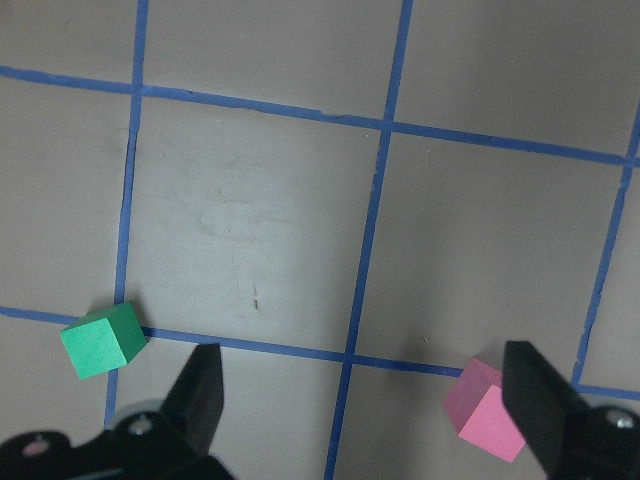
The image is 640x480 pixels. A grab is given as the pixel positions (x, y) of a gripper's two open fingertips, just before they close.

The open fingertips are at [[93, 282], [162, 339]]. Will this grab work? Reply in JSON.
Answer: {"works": false, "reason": "slips"}

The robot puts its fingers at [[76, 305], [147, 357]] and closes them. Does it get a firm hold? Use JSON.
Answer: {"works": true}

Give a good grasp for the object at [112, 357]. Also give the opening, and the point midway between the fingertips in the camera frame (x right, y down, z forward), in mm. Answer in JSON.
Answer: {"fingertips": [[92, 298], [123, 371]], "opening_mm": 80, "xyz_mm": [-217, 96, 461]}

